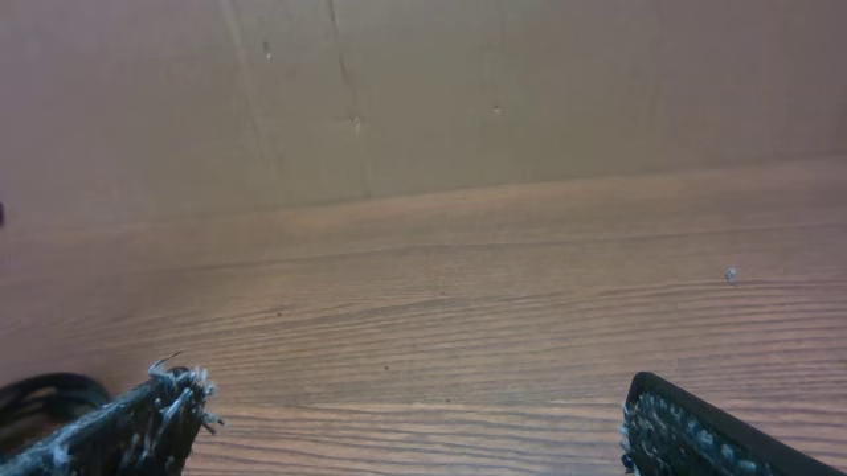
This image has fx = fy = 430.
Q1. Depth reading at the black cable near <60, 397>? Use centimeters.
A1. Somewhere near 36 cm.

